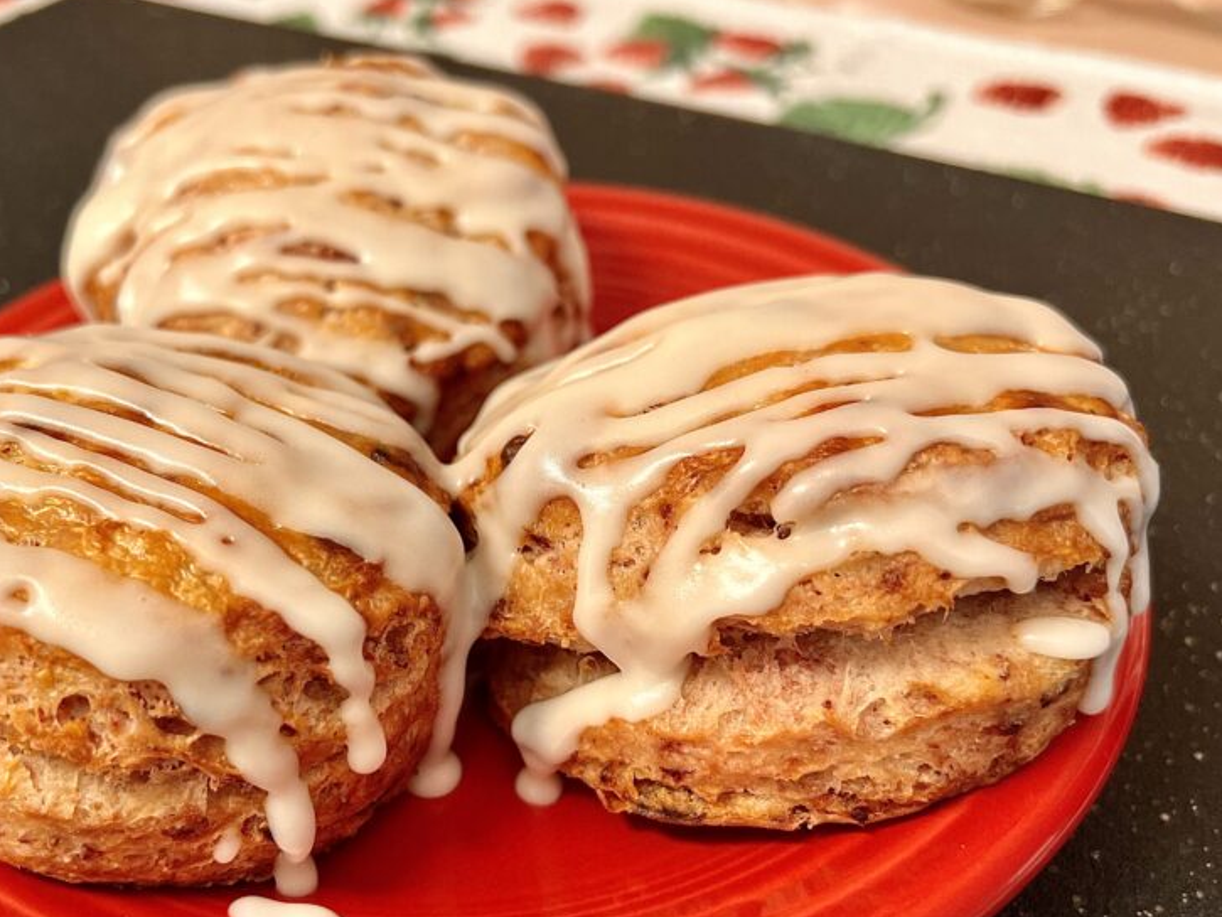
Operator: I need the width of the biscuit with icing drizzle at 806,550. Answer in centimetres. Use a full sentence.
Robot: From the image, the width of the biscuit with icing drizzle at 806,550 is estimated at 8.0 cm.
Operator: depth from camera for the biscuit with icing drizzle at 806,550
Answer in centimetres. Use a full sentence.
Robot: Along the camera's viewing axis, the biscuit with icing drizzle at 806,550 is 24.9 cm out.
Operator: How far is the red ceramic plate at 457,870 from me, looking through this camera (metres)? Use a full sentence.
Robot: The red ceramic plate at 457,870 has a depth from the camera of 0.265 m.
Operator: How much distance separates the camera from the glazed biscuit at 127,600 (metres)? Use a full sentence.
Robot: The range from the camera to the glazed biscuit at 127,600 is 0.243 m.
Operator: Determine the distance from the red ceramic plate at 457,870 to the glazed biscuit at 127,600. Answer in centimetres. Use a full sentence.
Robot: The red ceramic plate at 457,870 and the glazed biscuit at 127,600 are 5.3 cm apart.
